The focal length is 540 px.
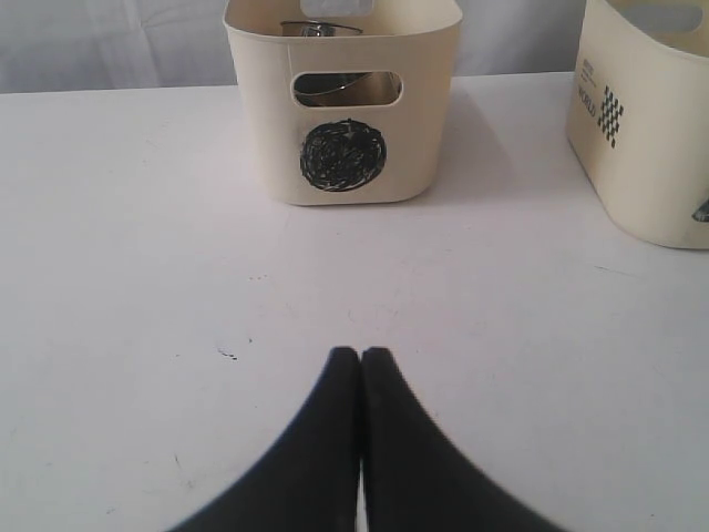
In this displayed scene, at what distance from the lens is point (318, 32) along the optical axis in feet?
1.684

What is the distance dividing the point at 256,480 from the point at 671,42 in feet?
1.672

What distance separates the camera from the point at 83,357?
0.327 meters

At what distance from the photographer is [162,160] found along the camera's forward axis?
53.3cm

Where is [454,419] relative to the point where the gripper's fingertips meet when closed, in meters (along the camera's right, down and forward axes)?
(0.052, 0.063, 0.172)

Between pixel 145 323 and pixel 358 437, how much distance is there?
0.291 metres

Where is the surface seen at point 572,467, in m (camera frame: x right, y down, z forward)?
(0.107, 0.111, 0.270)

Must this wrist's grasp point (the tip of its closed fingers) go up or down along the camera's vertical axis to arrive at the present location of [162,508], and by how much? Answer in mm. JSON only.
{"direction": "down", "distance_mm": 91}

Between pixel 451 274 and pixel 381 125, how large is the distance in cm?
12.1

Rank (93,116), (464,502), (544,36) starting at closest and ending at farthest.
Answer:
(464,502), (93,116), (544,36)

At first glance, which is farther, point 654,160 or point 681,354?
point 654,160

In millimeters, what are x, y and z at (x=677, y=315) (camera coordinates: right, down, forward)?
(210, 48, 357)

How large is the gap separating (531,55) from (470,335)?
0.498 m

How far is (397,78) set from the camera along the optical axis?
40.3cm

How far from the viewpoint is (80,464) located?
0.271m

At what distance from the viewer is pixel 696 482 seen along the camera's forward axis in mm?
263

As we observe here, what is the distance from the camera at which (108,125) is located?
0.597 meters

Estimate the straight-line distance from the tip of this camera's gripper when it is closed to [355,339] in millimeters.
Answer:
220

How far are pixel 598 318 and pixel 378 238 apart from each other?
16.4 centimetres

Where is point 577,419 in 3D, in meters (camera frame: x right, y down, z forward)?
(0.119, 0.094, 0.292)

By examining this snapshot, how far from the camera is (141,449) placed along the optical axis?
0.278 m

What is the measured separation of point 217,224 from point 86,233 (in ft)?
0.330

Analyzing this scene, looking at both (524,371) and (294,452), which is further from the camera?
(524,371)

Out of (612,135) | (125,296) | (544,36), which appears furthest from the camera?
(544,36)

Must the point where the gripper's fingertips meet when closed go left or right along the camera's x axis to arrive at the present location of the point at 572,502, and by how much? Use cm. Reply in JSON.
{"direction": "right", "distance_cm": 10.0}

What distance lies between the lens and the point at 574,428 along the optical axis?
0.943ft

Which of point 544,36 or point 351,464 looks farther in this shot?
point 544,36
